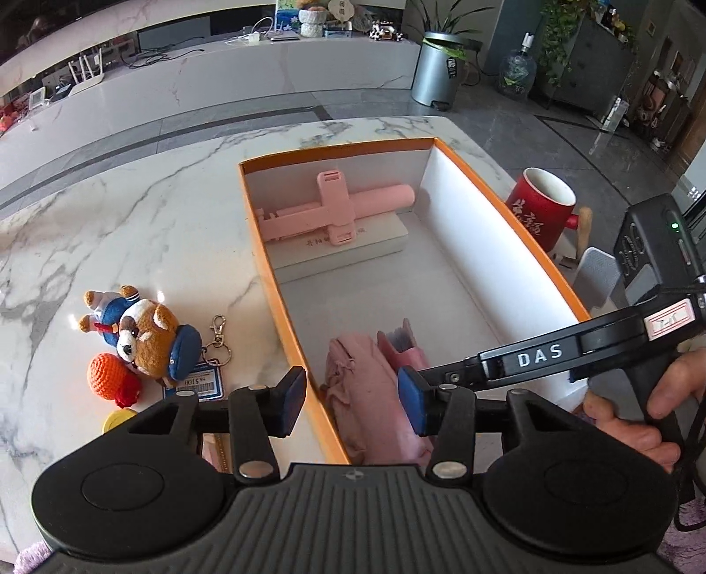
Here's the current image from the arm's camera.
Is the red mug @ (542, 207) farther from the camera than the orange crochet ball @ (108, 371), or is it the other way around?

red mug

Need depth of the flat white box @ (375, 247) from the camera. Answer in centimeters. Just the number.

35.0

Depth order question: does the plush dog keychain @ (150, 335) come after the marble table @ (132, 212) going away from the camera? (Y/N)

N

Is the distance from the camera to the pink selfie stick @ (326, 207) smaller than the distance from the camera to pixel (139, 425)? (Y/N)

N

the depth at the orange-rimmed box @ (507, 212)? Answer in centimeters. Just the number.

26.9

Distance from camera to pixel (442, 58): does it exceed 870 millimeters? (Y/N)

Y

